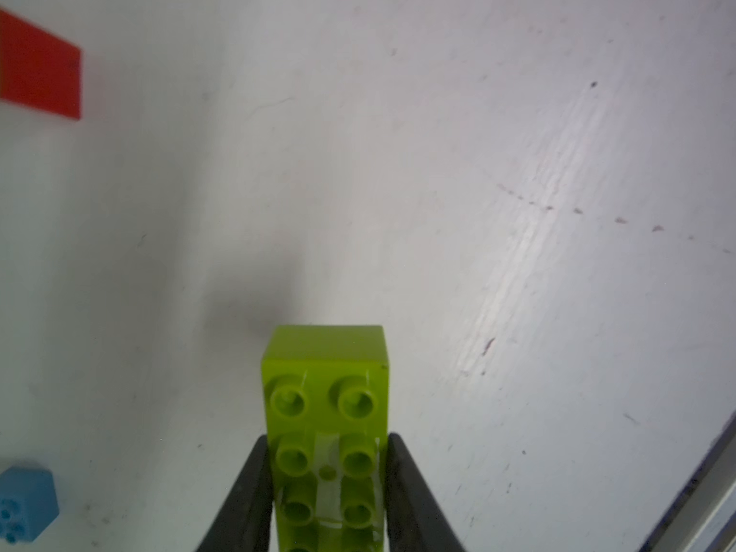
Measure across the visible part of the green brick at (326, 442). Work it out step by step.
True size ≈ 2.9 cm
Edges: (269, 442), (386, 442)
Size in pixels = 386 − 269 = 117 px
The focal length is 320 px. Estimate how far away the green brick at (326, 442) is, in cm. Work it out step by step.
Distance from the camera = focal length × true size / size in pixels = 320 × 2.9 / 117 = 7.9 cm
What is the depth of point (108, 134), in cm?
16.5
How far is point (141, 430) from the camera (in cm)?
19.7
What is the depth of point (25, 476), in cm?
20.9
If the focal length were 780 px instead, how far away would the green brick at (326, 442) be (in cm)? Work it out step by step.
Distance from the camera = focal length × true size / size in pixels = 780 × 2.9 / 117 = 19.3 cm
